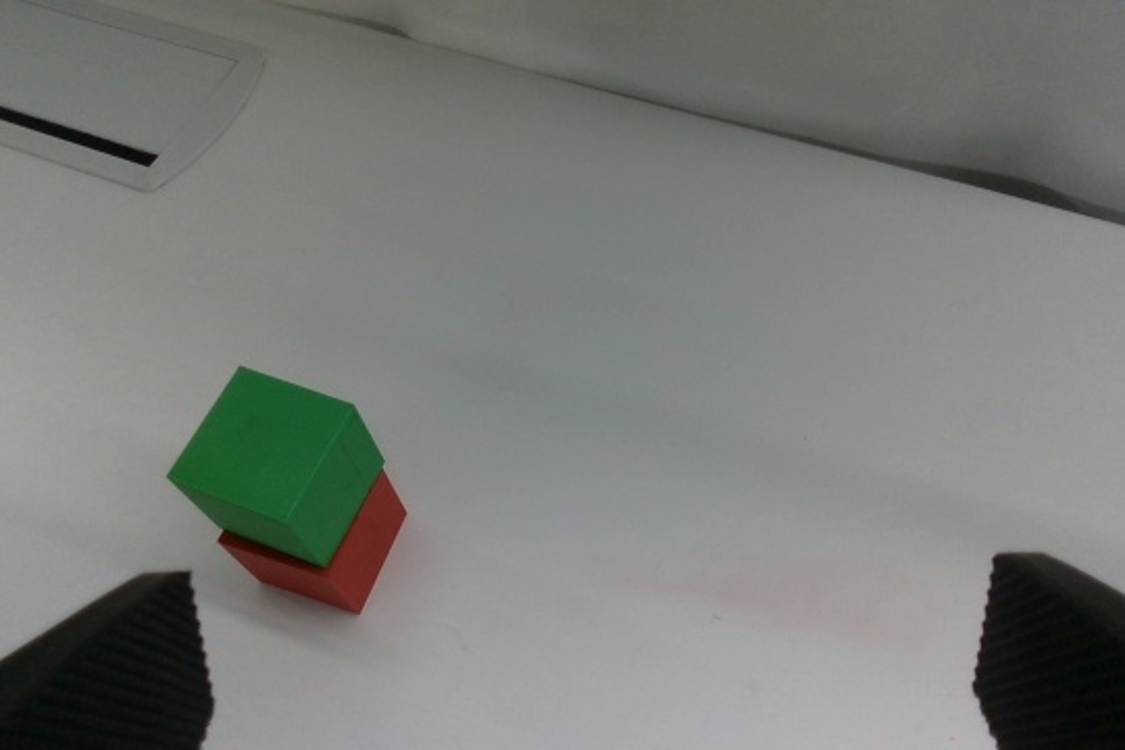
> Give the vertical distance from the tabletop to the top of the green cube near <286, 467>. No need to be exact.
Around 4 inches
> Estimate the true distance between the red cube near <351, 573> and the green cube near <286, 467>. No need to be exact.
Around 3 inches
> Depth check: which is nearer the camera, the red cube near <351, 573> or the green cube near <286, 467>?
The green cube
